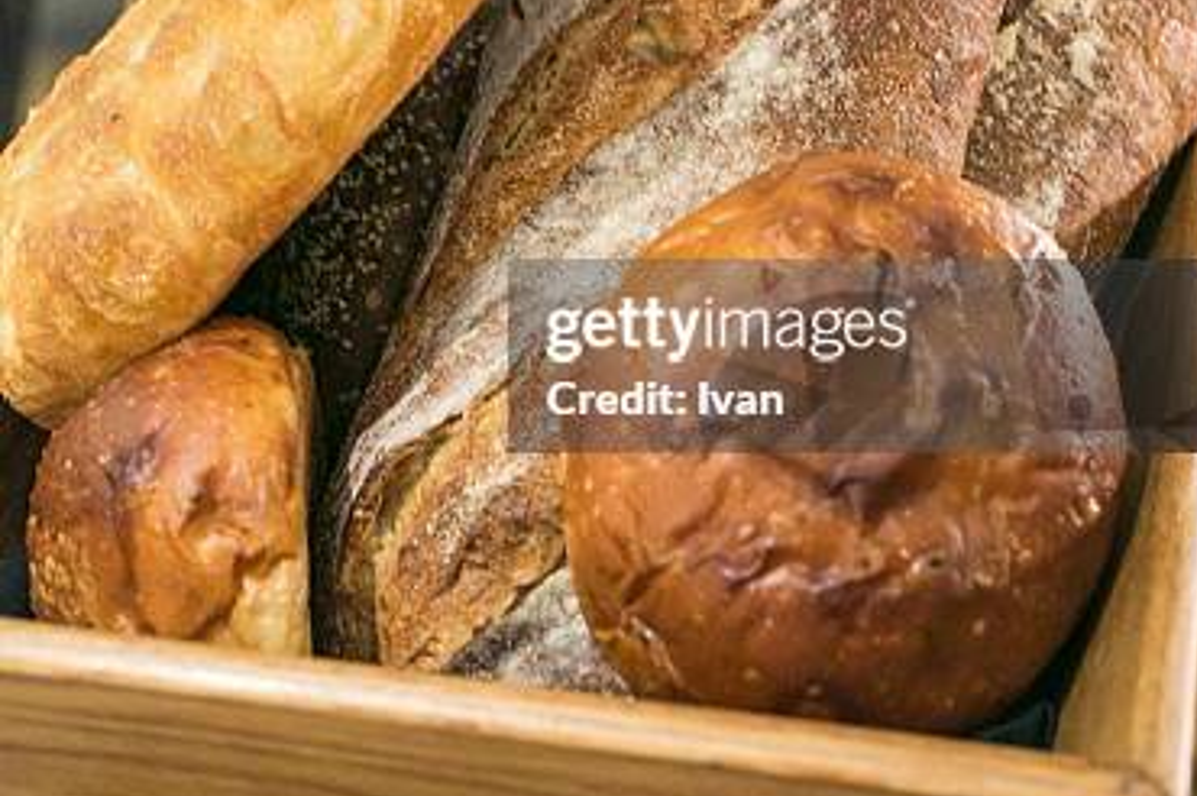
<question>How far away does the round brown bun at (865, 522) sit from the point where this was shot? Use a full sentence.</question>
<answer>The camera's distance to the round brown bun at (865, 522) comes out to 757 millimeters.</answer>
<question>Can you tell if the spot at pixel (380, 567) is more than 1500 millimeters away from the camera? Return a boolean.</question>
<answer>False</answer>
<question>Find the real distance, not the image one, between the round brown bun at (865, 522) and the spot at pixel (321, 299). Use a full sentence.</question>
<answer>The segment joining the round brown bun at (865, 522) and the spot at pixel (321, 299) has a length of 263 millimeters.</answer>
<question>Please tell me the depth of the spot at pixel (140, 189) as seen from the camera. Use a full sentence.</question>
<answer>The camera's distance to the spot at pixel (140, 189) comes out to 904 millimeters.</answer>
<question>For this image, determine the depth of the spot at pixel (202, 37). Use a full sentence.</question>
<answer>From the viewpoint of this photo, the spot at pixel (202, 37) is 914 millimeters away.</answer>
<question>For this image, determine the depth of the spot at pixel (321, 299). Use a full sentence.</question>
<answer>Along the camera's viewing axis, the spot at pixel (321, 299) is 985 millimeters out.</answer>
